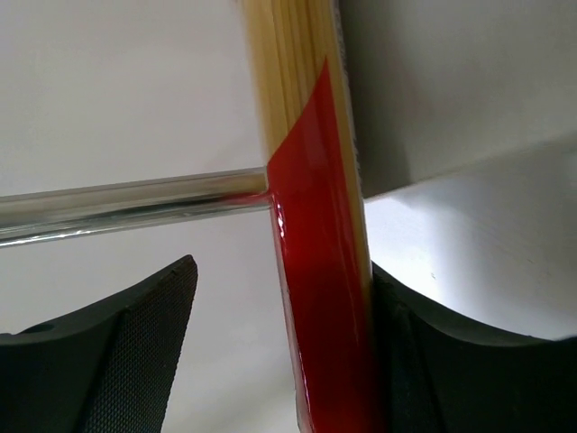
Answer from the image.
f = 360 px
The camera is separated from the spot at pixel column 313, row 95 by 10.5 cm.
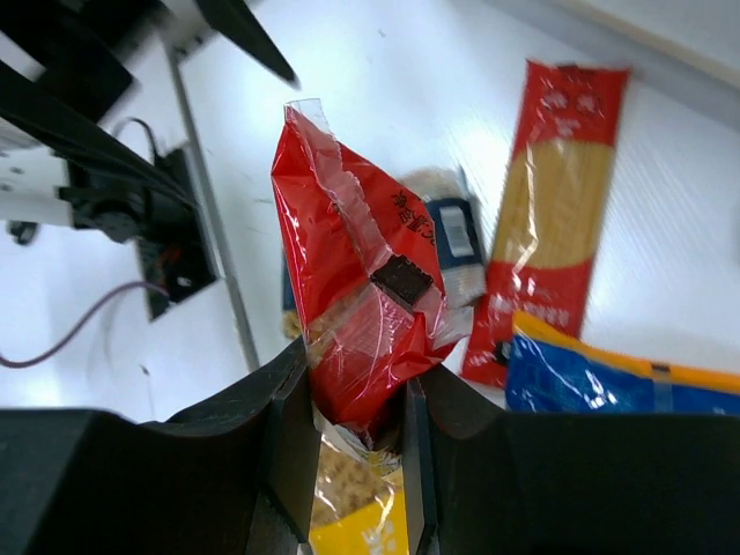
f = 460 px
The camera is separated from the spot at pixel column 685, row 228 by 35.3 cm.
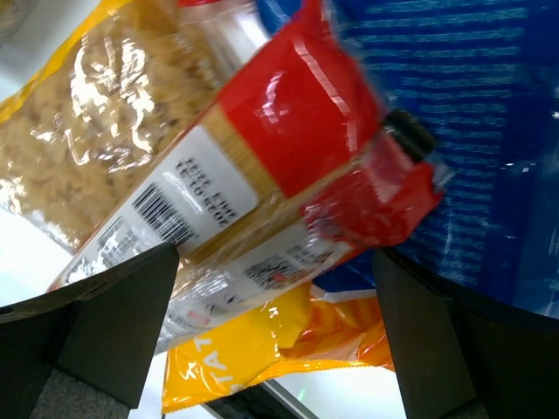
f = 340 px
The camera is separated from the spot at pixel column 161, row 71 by 16.0 cm.
